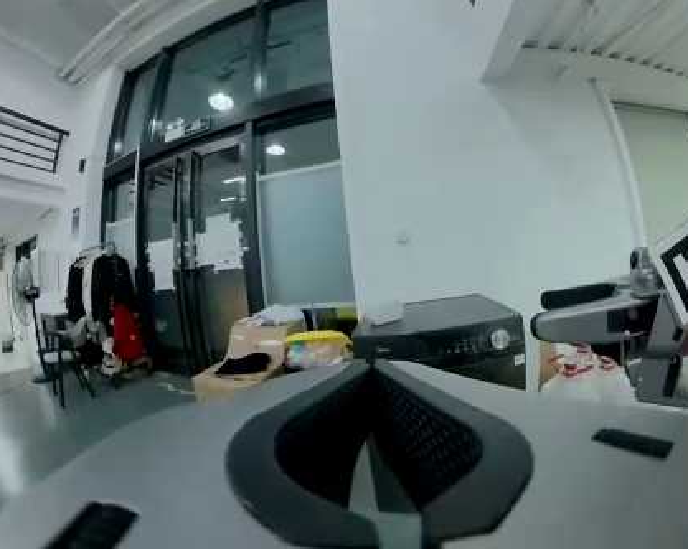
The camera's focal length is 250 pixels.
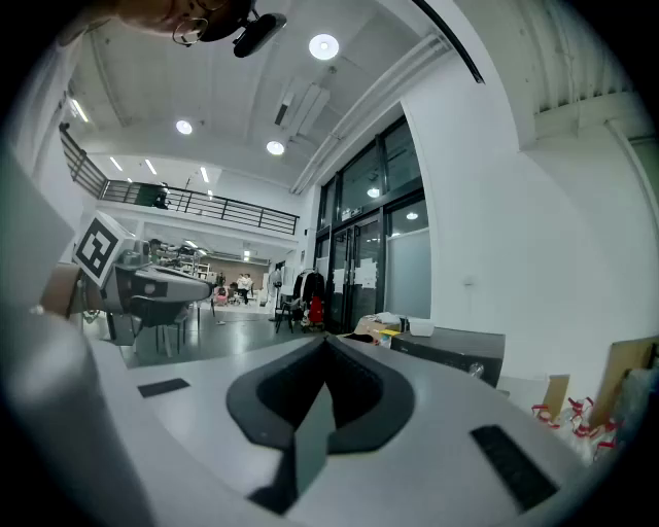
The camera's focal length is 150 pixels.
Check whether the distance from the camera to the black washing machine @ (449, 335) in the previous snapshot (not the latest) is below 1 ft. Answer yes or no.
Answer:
no
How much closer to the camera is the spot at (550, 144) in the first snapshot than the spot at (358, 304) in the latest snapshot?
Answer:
5.2 ft
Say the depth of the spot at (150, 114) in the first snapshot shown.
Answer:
8.2 ft
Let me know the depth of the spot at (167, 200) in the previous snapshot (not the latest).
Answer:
8.0 ft
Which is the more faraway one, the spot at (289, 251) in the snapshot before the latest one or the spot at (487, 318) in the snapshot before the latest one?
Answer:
the spot at (289, 251) in the snapshot before the latest one
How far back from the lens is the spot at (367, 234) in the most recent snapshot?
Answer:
9.8 ft
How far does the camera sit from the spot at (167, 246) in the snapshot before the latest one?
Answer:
8.1 ft
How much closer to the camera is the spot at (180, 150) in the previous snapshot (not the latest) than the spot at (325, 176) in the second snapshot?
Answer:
7.7 ft
